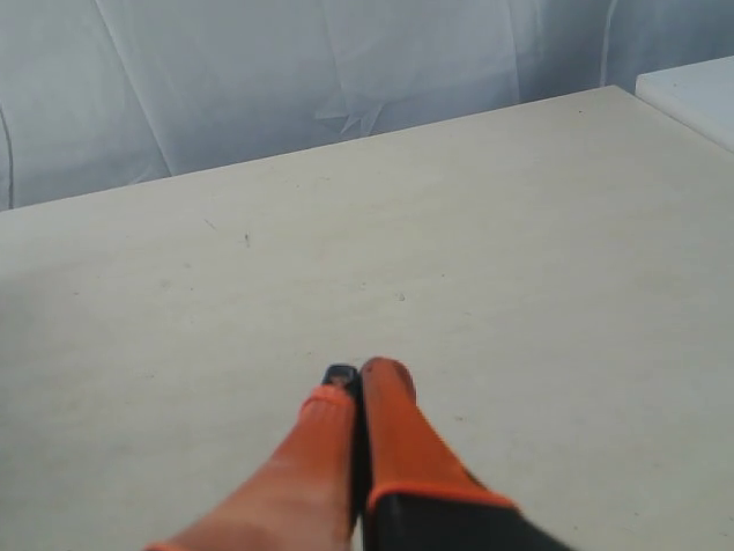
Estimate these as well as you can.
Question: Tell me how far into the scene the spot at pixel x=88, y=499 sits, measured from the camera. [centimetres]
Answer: Approx. 32.7 centimetres.

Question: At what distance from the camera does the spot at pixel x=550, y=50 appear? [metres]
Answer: Approx. 0.689 metres.

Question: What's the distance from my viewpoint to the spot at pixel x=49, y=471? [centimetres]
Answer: Approx. 34.8 centimetres.

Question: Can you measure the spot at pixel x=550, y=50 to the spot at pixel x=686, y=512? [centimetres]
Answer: Approx. 57.6 centimetres.

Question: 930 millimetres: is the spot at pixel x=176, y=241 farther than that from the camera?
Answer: No.

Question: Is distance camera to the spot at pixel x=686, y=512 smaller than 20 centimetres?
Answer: No.

